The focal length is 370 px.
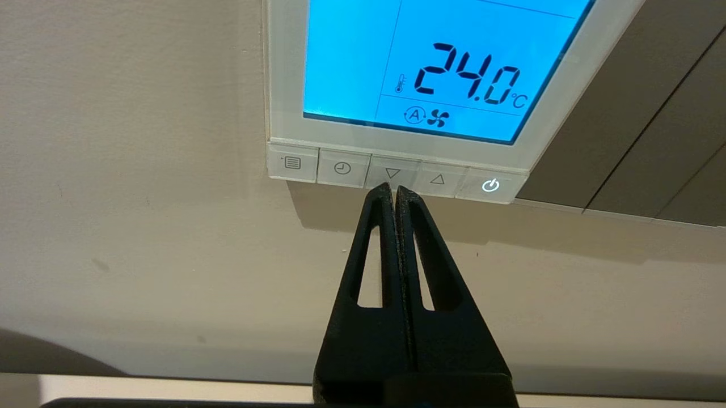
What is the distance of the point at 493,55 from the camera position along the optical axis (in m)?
0.092

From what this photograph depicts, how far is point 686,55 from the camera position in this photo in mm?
95

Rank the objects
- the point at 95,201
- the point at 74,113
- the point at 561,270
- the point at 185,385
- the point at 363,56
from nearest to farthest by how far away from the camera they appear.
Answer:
1. the point at 363,56
2. the point at 74,113
3. the point at 95,201
4. the point at 561,270
5. the point at 185,385

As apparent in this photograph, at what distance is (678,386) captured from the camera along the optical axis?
294mm

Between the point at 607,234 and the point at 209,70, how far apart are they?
171 mm

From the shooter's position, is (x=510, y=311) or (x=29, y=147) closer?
(x=29, y=147)

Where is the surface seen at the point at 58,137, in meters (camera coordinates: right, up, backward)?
(-0.106, 0.025, -0.126)

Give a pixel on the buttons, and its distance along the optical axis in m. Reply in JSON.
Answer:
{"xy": [396, 172], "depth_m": 0.118}

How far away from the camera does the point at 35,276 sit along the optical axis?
0.187 metres

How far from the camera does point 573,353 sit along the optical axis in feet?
0.824

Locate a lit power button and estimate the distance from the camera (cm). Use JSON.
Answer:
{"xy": [490, 185], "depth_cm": 12.1}

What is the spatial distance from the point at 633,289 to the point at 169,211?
0.232 metres

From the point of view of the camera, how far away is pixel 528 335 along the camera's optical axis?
231 mm

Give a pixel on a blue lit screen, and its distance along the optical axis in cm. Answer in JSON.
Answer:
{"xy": [442, 62], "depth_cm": 9.3}

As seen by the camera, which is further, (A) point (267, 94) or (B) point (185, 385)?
(B) point (185, 385)

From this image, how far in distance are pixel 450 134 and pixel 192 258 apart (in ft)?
0.442

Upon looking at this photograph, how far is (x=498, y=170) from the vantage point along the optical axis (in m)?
0.117

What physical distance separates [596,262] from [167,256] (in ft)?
0.675

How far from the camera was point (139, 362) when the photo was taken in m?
0.266

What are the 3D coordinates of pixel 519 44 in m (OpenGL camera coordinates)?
(0.038, 0.041, -0.090)
